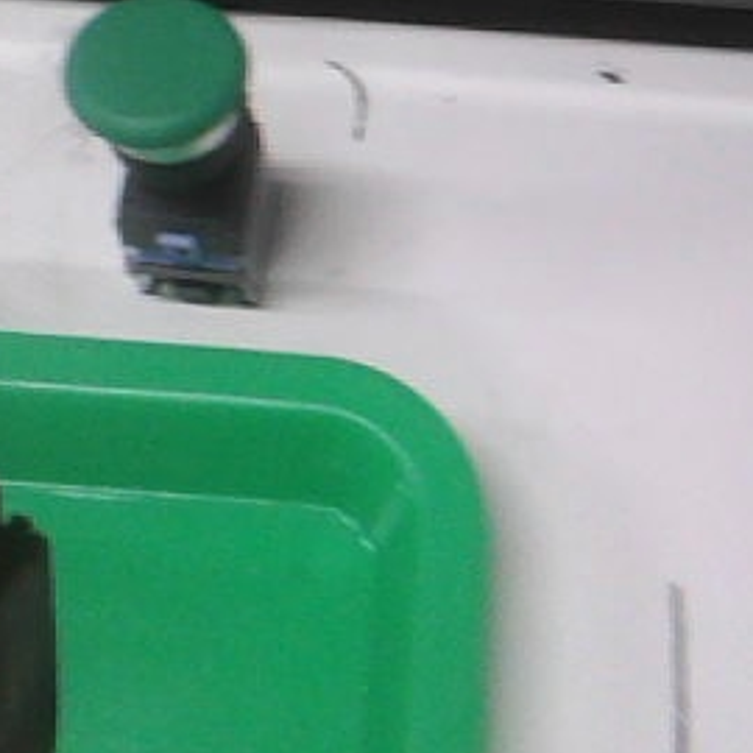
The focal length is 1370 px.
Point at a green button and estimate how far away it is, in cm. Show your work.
Location: (157, 65)
Edge pixels: (65, 78), (244, 78)
Span in the image = 244 - 65 = 179 px
True span: about 3.5 cm
Depth = focal length * true span / span in the image = 1370 * 3.5 / 179 = 26.8 cm
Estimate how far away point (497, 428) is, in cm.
31.6
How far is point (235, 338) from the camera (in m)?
0.325
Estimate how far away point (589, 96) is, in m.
0.370
